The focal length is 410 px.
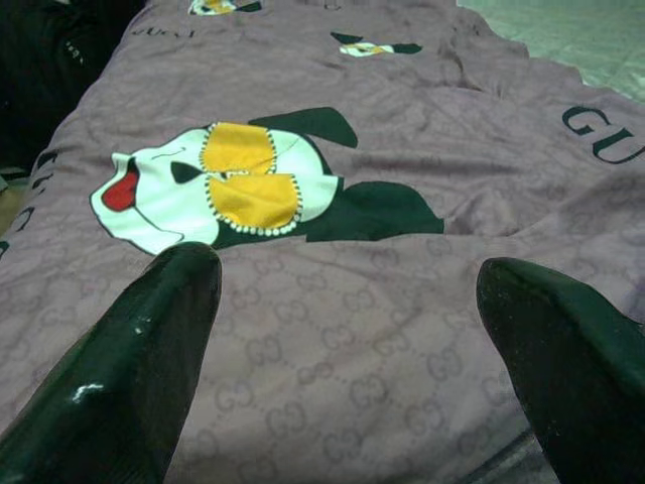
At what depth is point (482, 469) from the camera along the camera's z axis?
189 millimetres

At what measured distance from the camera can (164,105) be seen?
439 millimetres

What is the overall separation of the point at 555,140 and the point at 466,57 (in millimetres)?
251

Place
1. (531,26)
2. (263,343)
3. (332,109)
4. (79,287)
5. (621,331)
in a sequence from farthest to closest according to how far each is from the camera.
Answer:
(531,26)
(332,109)
(79,287)
(263,343)
(621,331)

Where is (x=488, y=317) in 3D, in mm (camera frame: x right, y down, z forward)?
(38, 18, 98)

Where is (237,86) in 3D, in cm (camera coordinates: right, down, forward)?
(-10.9, -18.7, 48.8)

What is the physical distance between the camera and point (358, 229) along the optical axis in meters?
0.288

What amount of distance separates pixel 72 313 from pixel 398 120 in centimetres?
34.0

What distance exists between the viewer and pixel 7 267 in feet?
0.847

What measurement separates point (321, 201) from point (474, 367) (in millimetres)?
161

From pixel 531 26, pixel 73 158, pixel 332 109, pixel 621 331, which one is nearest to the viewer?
pixel 621 331

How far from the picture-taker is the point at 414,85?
0.515 m

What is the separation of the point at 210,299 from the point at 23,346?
0.526 ft

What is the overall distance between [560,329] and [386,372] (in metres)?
0.132

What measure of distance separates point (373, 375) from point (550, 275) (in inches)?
4.98

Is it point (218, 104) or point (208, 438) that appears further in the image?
point (218, 104)

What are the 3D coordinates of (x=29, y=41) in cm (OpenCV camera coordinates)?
(-58.8, -39.5, 80.2)

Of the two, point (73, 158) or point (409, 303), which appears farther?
point (73, 158)

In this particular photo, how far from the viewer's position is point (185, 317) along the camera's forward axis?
0.255 ft

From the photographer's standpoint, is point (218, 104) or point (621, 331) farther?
point (218, 104)

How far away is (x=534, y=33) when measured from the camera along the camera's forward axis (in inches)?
32.23

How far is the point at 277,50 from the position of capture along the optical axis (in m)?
0.585

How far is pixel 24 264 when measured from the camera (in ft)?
0.846
